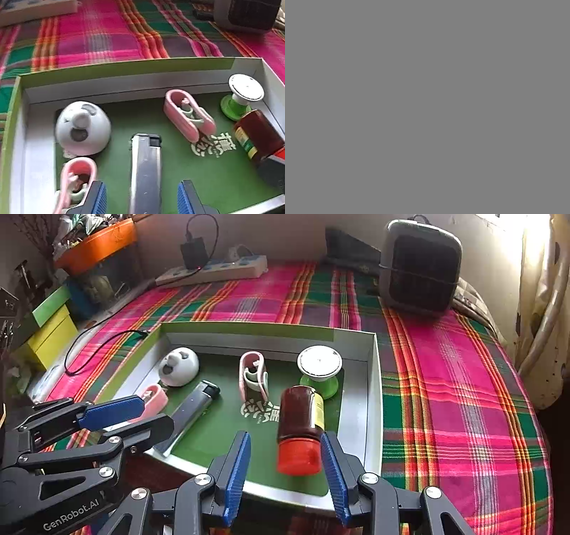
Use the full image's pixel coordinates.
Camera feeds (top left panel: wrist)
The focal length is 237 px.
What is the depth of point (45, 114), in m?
0.195
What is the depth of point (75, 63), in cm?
24.7
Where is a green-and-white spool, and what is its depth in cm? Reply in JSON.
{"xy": [242, 96], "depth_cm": 18.5}
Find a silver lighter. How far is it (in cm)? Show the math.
Location: (147, 169)
Opposite edges: (129, 190), (161, 190)
Span in the image = 161 - 129 = 32 px
Real span: about 2.0 cm
Depth = focal length * real span / span in the image = 237 * 2.0 / 32 = 14.8 cm
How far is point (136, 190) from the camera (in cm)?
14.8
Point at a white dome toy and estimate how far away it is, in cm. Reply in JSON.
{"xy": [83, 128], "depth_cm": 16.5}
